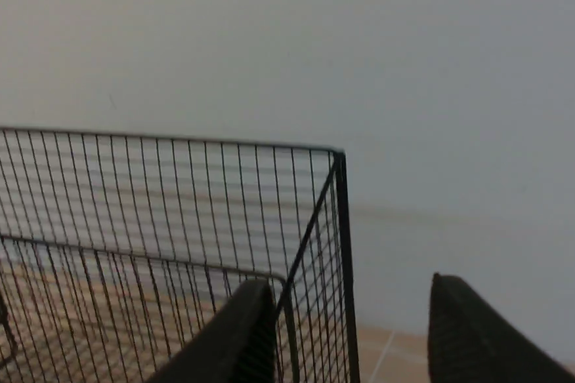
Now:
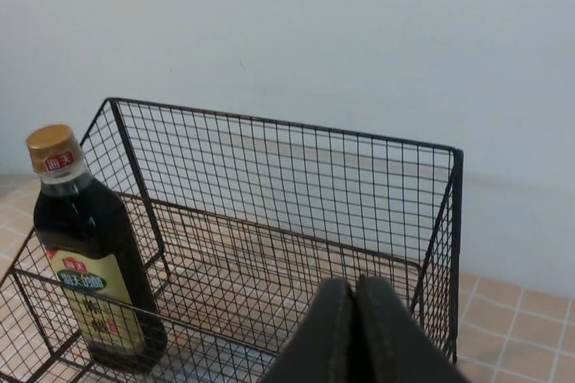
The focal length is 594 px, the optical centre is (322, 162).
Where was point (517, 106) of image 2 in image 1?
[415, 112]
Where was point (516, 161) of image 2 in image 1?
[421, 179]
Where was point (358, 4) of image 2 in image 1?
[232, 3]
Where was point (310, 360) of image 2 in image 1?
on the gripper
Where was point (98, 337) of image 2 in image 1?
out of view
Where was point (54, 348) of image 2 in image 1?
out of view
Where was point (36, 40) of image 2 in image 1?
out of view
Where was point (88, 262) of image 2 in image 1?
out of view
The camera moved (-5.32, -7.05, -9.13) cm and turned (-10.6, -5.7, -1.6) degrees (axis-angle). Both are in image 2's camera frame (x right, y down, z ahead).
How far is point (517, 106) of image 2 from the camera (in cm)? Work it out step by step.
Match in image 1: (415, 112)
Lens distortion: small
Corrected for the turn = (415, 112) rotated by (10.6, 5.7, 1.6) degrees = (484, 0)
Shift in y = 0 - 106 = -106 px
Pixels from centre = 0 - 162 = -162 px
Depth = (focal length * move down - pixels from centre * move ahead) / shift = (594 * (-7.05) - (-162) * (-9.13)) / (-106) = (-4187.7 - 1479.06) / (-106) = -5666.76 / (-106) = 53.5 cm
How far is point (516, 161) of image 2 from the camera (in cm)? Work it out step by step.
Match in image 1: (421, 179)
Lens distortion: small
Corrected for the turn = (421, 179) rotated by (10.6, 5.7, 1.6) degrees = (486, 71)
Shift in y = 71 - 161 = -90 px
Pixels from centre = 71 - 162 = -91 px
Depth = (focal length * move down - pixels from centre * move ahead) / shift = (594 * (-7.05) - (-91) * (-9.13)) / (-90) = (-4187.7 - 830.83) / (-90) = -5018.53 / (-90) = 55.8 cm
